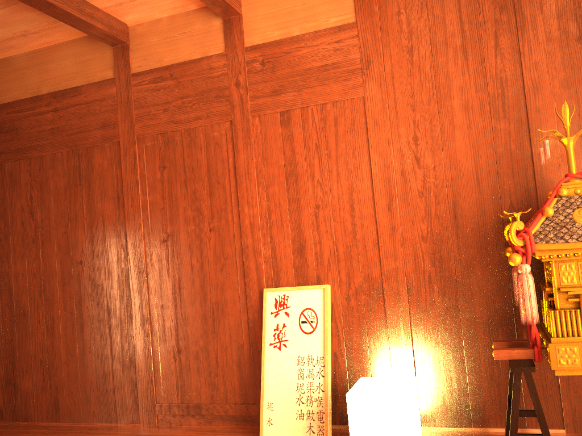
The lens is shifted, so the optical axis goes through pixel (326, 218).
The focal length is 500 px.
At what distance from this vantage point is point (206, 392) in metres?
3.00

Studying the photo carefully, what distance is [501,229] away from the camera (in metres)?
2.51

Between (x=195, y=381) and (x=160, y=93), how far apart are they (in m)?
1.79

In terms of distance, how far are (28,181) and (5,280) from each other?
0.71 m

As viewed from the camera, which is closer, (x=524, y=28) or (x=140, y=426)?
(x=524, y=28)

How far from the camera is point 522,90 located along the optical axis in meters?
2.50

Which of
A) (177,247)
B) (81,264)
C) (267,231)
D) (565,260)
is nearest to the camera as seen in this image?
(565,260)

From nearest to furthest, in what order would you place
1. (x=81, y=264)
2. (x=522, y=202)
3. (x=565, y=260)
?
1. (x=565, y=260)
2. (x=522, y=202)
3. (x=81, y=264)

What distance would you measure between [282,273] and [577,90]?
1.79 m

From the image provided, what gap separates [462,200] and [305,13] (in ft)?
4.53

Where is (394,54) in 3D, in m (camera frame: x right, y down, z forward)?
(0.37, -0.88, 2.70)

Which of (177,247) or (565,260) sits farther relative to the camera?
(177,247)

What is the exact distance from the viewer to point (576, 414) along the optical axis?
238 centimetres

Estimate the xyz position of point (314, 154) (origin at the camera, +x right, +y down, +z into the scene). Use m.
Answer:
(-0.07, -0.36, 2.83)

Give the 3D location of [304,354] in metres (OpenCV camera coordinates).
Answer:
(-0.11, 0.73, 2.68)

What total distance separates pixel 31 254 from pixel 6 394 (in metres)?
0.99

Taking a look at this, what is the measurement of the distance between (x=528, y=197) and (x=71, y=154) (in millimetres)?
2850

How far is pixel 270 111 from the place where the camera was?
9.53 feet

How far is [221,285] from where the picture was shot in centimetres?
299

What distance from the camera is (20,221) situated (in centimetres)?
347

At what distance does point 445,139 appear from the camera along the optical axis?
8.56ft

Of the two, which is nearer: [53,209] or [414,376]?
[414,376]

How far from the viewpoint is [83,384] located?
3.27m
